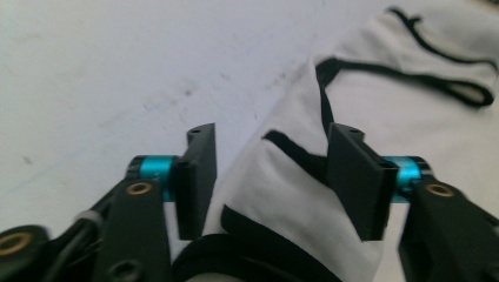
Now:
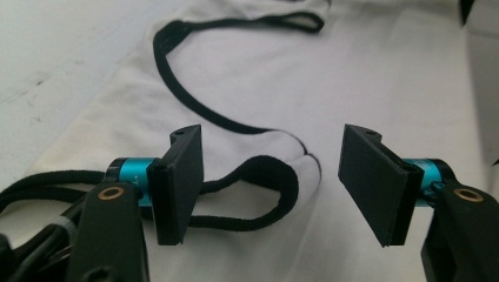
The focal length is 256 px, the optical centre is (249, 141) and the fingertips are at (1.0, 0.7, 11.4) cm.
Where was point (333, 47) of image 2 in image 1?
[496, 130]
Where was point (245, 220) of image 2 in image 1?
out of view
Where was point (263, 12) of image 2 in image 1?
[420, 67]
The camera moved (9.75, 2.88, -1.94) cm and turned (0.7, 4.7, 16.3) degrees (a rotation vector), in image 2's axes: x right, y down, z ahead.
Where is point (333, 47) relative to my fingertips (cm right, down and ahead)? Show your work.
In image 1: (496, 130)
Lens distortion: small
Corrected for the turn = (496, 130) rotated by (-0.7, -4.7, -16.3) degrees = (447, 73)
Parallax in x = 447 − 333 = 114 px
Pixels from centre = 447 − 249 = 198 px
Depth = (focal length × move right − pixels from centre × move ahead) / parallax = (256 × 9.75 − 198 × (-1.94)) / 114 = (2496 − (-384.12)) / 114 = 2880.12 / 114 = 25.3 cm
Right of the camera = (x − centre x) × depth / focal length = (333 − 249) × 25.3 / 256 = 8.3 cm
Down from the camera = (y − centre y) × depth / focal length = (47 − 141) × 25.3 / 256 = -9.3 cm
Offset = (right, down, depth) − fingertips = (8.3, -9.3, 25.3) − (1.0, 0.7, 11.4) = (7.3, -10.0, 13.9) cm
Between the fingers? no
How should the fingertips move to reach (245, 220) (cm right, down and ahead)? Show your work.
In image 1: out of view, so can't triangulate
Depth ≈ 12.8 cm
Right of the camera = (x − centre x) × depth / focal length = (245 − 249) × 12.8 / 256 = -0.2 cm
Down from the camera = (y − centre y) × depth / focal length = (220 − 141) × 12.8 / 256 = 4.0 cm
Offset = (right, down, depth) − fingertips = (-0.2, 4.0, 12.8) − (1.0, 0.7, 11.4) = (-1.2, 3.3, 1.4) cm
Between the fingers? no
